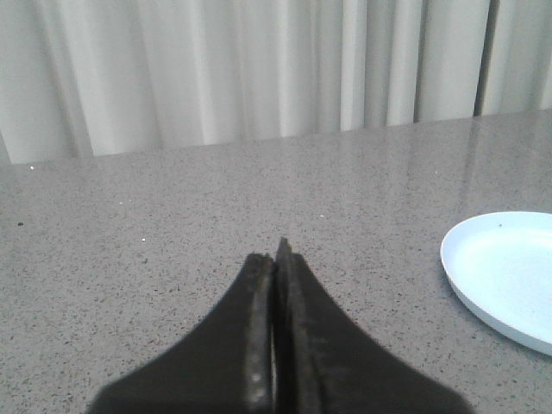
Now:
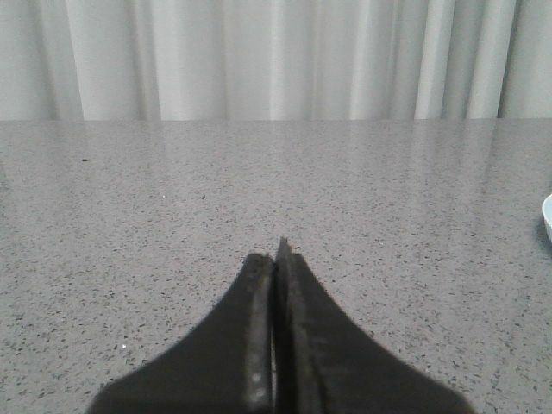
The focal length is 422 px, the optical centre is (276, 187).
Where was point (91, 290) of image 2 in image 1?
[49, 391]
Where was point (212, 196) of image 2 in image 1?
[154, 255]
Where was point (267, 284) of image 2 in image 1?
on the gripper
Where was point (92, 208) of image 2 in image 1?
[36, 286]
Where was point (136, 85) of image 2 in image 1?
[62, 120]
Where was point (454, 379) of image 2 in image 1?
out of view
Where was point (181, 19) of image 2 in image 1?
[101, 54]
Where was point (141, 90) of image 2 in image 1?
[68, 125]
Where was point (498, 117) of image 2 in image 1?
[415, 122]
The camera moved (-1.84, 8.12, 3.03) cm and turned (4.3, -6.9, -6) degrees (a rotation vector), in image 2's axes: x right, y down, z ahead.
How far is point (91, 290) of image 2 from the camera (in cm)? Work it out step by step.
Match in image 1: (49, 391)
Lens distortion: small
Without the rotation = (49, 391) rotated by (-4.3, 6.9, 6) degrees = (83, 396)
Parallax in y = 396 - 290 = 106 px
Pixels from centre = 396 - 187 = 209 px
Depth = (focal length · move down - pixels from centre · move ahead) / parallax = (422 · 8.12 - 209 · 3.03) / 106 = (3426.64 - 633.27) / 106 = 2793.37 / 106 = 26.4 cm
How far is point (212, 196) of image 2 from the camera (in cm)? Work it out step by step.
Match in image 1: (154, 255)
Lens distortion: small
Without the rotation = (154, 255) rotated by (-4.3, 6.9, 6) degrees = (198, 275)
Parallax in y = 275 - 196 = 79 px
Pixels from centre = 275 - 187 = 88 px
Depth = (focal length · move down - pixels from centre · move ahead) / parallax = (422 · 8.12 - 88 · 3.03) / 79 = (3426.64 - 266.64) / 79 = 3160 / 79 = 40.0 cm
